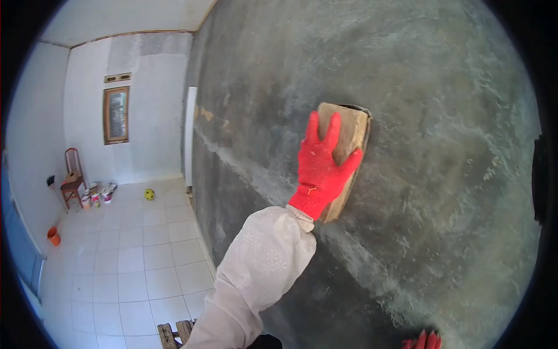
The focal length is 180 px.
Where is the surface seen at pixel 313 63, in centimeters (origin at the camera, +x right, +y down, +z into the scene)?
(9.4, -27.8, 35.2)

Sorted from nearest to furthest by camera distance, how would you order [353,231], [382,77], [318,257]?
[382,77], [353,231], [318,257]

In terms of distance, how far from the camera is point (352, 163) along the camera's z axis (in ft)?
0.888

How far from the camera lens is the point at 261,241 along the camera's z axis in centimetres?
27.7

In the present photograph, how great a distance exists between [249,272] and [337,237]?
217 mm

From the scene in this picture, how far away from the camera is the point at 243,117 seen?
27.18 inches

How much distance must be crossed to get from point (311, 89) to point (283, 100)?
113 millimetres

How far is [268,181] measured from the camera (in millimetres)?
582

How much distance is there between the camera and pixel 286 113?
465mm

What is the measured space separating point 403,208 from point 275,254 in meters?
0.227

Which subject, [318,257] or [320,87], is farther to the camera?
[318,257]

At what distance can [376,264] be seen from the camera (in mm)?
283

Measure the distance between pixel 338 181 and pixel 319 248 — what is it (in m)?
0.225

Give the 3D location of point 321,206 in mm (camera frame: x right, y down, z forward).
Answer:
(79, 45, 292)

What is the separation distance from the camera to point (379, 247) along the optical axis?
27.9cm

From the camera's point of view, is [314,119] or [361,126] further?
[314,119]

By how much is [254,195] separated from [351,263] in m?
0.431

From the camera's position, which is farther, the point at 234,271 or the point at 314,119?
the point at 314,119

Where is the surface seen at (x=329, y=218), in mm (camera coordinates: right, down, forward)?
(108, 76, 336)

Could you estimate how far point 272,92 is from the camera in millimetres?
508

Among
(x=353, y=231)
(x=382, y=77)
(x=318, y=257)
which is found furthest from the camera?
(x=318, y=257)

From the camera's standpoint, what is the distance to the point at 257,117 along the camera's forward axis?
0.593m

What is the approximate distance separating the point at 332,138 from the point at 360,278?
30.1 cm
